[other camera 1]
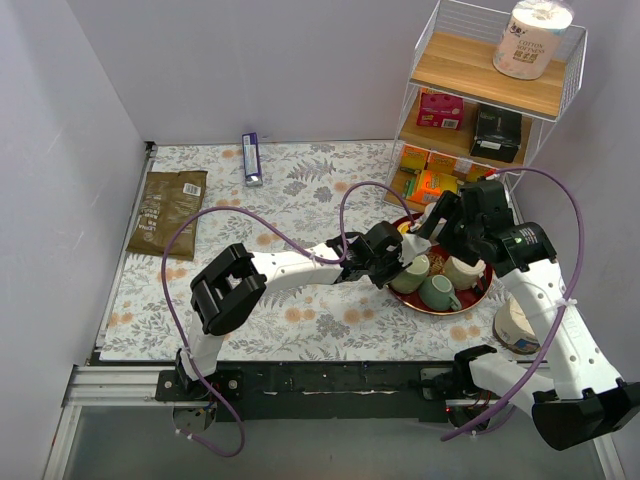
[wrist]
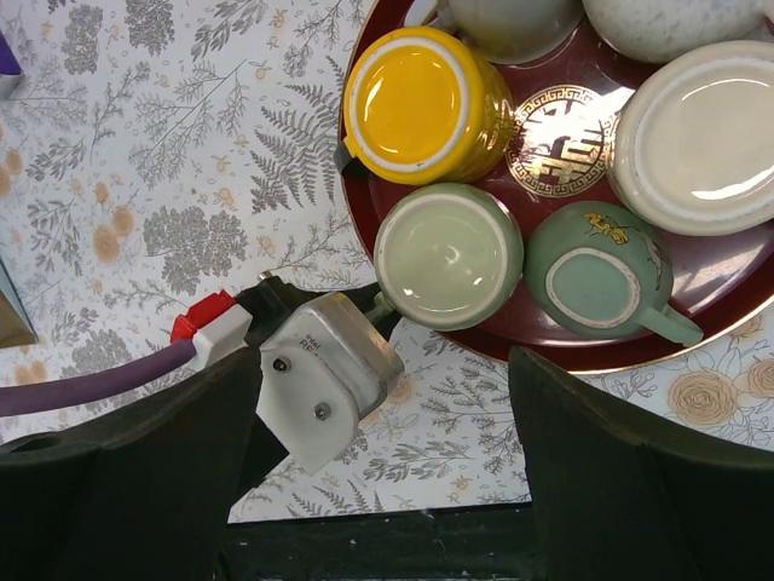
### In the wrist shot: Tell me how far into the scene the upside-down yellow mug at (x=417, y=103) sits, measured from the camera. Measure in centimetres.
25.4 centimetres.

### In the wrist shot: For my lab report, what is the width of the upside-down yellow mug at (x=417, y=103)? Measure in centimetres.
10.6 centimetres.

